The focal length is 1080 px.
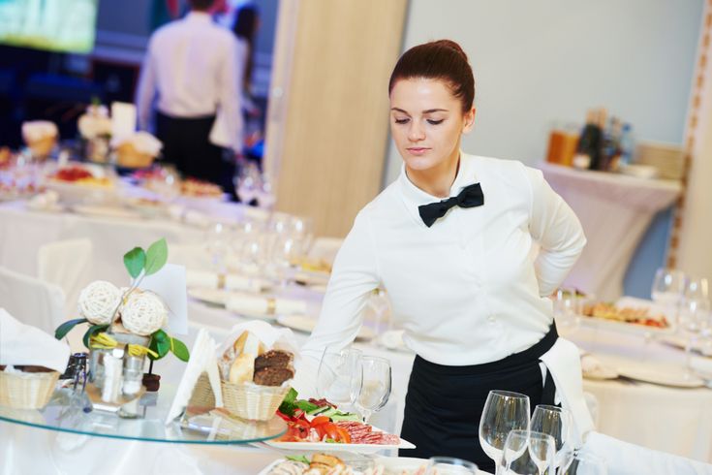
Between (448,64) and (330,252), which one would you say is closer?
(448,64)

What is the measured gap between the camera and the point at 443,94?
2.34 meters

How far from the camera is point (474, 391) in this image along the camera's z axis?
2.51m

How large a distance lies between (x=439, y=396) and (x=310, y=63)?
515 centimetres

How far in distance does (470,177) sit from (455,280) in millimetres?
244

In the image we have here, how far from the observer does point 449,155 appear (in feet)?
8.02

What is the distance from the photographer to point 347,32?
740cm

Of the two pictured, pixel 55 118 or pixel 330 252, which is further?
pixel 55 118

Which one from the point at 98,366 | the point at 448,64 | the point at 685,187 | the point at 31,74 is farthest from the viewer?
the point at 31,74

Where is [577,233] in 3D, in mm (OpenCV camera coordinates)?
(571, -11, 2789)

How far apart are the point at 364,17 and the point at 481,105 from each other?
1.00 metres

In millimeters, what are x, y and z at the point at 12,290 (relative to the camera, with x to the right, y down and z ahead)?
(-1094, 168, 3445)

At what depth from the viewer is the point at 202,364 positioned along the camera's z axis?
1.86 m

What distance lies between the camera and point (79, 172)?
5.77 metres

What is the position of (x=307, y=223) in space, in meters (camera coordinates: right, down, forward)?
(-0.21, -0.06, 4.61)

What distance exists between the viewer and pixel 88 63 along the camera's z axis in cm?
1222

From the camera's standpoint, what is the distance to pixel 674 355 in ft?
12.6

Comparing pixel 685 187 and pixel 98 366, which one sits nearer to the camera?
pixel 98 366

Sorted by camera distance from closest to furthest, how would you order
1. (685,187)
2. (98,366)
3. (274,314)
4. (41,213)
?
(98,366) < (274,314) < (41,213) < (685,187)

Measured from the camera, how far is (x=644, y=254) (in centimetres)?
746

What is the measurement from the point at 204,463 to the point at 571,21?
601cm

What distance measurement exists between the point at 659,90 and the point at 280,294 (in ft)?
14.3

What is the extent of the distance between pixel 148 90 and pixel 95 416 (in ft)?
22.9
